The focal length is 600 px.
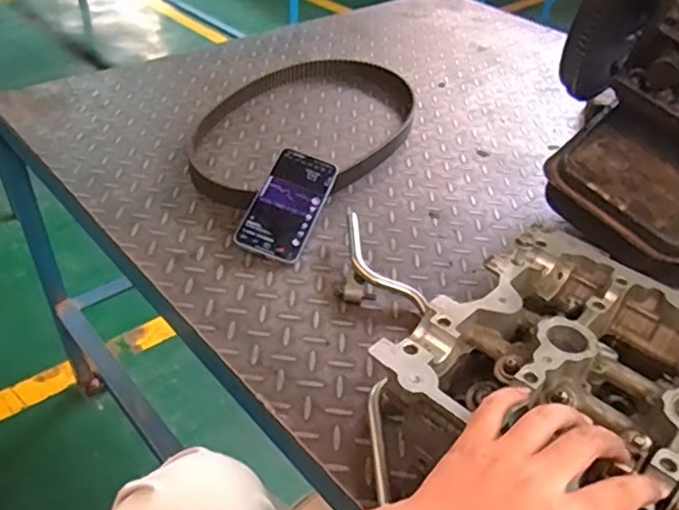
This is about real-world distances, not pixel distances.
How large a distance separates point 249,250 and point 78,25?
2.20 meters

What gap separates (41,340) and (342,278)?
95.2 centimetres

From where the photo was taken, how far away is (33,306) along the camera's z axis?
1396 millimetres

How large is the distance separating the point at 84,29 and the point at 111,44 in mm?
117

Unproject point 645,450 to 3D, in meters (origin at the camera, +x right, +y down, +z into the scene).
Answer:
(0.188, 0.120, 0.372)

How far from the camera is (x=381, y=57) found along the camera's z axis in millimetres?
1062

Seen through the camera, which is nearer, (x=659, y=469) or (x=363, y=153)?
(x=659, y=469)

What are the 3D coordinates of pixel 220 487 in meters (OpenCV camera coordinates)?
(-0.080, 0.156, 0.406)

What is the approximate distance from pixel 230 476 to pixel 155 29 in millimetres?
2600

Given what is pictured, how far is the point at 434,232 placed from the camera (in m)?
0.73

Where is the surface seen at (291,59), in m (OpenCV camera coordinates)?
(-0.081, -0.329, 1.016)

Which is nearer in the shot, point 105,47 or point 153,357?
point 153,357

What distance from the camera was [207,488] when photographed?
15.80 inches

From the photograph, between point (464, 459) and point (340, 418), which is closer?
point (464, 459)

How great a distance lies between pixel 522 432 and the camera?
0.35 meters

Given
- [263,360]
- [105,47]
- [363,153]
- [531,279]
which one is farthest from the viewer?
[105,47]

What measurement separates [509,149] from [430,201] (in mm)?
185

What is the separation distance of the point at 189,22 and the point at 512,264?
2.56m

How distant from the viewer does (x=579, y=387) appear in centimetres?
42.6

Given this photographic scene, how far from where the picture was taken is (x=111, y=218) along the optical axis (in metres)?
0.70

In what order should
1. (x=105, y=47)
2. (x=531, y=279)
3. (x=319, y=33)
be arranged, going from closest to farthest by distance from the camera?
1. (x=531, y=279)
2. (x=319, y=33)
3. (x=105, y=47)

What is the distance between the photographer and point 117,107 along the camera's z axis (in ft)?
2.89

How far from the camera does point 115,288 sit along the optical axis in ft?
3.95
